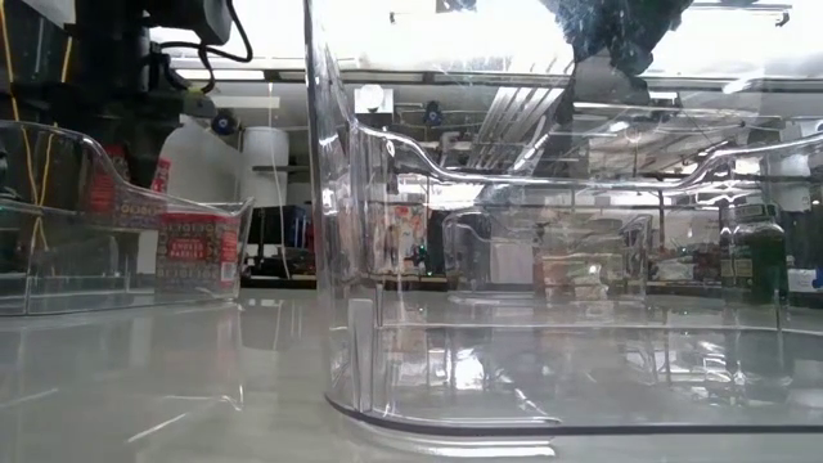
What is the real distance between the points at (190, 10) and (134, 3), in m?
0.060
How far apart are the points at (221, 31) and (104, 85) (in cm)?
11.5
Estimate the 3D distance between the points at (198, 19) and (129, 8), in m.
0.065
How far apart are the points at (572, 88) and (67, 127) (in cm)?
49.7
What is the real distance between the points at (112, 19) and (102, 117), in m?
0.101
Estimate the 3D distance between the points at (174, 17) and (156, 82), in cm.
7.4
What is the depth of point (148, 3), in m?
0.370
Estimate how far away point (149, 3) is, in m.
0.370
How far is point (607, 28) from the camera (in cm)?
39.7
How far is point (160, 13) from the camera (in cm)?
37.6
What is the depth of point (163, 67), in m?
0.427
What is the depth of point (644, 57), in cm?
42.1
